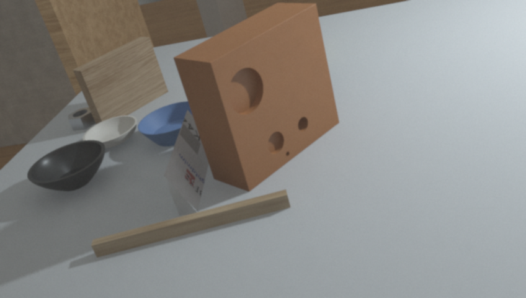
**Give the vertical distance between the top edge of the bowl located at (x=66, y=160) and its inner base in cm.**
2.6

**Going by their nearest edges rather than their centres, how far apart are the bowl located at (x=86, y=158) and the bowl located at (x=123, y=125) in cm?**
2.0

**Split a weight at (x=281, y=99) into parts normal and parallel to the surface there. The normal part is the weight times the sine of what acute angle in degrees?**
0

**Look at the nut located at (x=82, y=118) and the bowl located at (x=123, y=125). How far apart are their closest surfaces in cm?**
5.5

